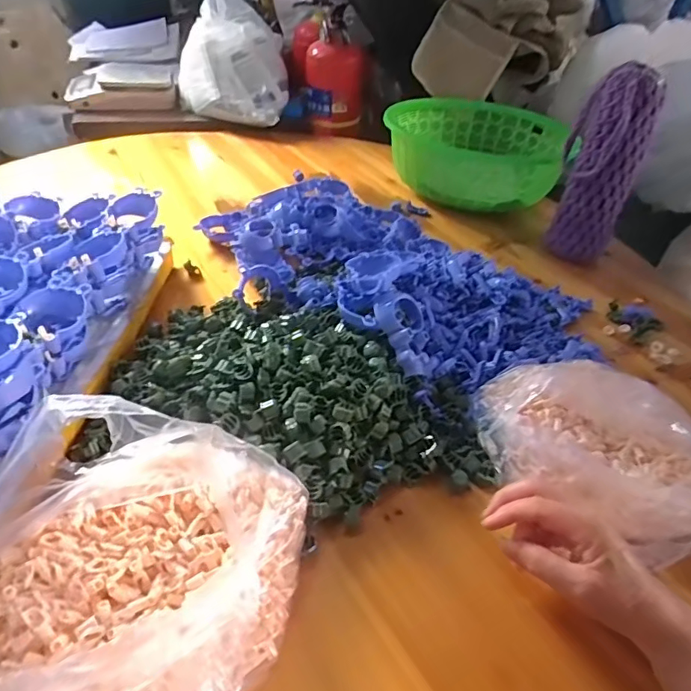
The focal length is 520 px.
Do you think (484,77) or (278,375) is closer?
(278,375)

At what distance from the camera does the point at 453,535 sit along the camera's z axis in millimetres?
424

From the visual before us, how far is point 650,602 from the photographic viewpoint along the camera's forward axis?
337 millimetres

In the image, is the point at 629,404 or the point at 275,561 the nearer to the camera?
the point at 275,561

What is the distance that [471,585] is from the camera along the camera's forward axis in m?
0.392

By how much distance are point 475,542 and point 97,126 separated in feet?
3.796

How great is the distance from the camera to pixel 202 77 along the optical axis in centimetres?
114.8

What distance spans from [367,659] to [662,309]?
60.2 centimetres

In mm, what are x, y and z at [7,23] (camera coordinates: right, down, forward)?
(-1174, -1119, 1798)

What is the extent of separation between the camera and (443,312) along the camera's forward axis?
58.4 centimetres

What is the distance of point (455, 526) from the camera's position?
1.413 feet

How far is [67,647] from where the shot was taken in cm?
31.3

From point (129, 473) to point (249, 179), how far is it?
0.719 meters

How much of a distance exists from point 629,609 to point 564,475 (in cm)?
12.5

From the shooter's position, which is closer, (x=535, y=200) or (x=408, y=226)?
(x=408, y=226)

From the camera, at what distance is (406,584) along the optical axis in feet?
1.289

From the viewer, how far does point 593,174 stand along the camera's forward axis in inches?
29.92

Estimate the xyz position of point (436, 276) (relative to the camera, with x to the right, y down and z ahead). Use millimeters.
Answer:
(107, -81, 608)

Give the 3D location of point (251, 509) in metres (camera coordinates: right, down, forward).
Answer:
(-0.071, 0.125, 0.392)

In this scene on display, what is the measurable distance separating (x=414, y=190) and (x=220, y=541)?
738 millimetres

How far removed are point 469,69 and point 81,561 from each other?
122.0 cm

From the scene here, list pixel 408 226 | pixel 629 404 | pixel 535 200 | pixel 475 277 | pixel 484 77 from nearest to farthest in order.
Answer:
1. pixel 629 404
2. pixel 475 277
3. pixel 408 226
4. pixel 535 200
5. pixel 484 77

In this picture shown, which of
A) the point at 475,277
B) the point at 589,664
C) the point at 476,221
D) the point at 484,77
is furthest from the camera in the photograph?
the point at 484,77
